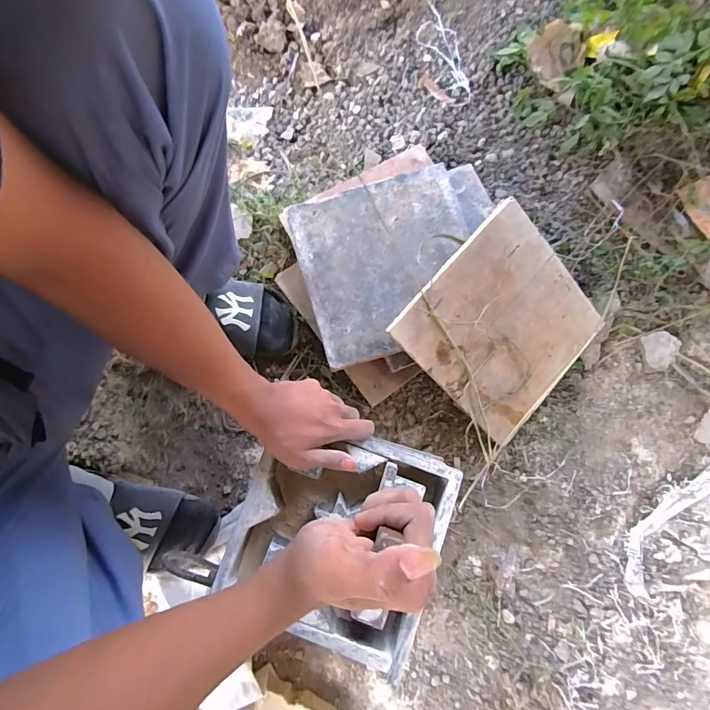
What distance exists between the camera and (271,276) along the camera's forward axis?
2.118ft

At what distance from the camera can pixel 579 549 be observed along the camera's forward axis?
0.579 meters

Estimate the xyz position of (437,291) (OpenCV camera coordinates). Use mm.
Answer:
(104, -81, 521)

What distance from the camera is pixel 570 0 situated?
670 mm

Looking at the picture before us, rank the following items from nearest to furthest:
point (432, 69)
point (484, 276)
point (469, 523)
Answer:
point (484, 276)
point (469, 523)
point (432, 69)

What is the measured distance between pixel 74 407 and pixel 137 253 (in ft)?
0.777

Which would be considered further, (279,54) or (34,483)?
(279,54)

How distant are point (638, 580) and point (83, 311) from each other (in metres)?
0.716

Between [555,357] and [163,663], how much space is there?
1.854 ft

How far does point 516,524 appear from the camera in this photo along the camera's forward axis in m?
0.589

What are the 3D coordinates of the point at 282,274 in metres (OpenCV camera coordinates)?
(-0.111, -0.123, 0.630)

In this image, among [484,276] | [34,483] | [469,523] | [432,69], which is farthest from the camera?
[432,69]

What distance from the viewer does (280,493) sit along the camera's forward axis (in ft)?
1.684

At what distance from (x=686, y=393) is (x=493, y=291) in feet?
1.126

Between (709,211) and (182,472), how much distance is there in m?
0.874

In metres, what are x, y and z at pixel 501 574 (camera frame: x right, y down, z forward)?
(0.203, 0.303, 0.568)

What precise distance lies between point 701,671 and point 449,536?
1.203 feet

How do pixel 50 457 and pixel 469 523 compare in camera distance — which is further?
pixel 469 523

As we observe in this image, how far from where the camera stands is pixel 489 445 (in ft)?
1.903

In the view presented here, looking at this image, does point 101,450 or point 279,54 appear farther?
point 279,54

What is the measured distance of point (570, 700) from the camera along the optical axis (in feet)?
1.725

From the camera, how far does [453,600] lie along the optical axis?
56.6cm

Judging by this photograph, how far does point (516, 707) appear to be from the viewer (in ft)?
1.769
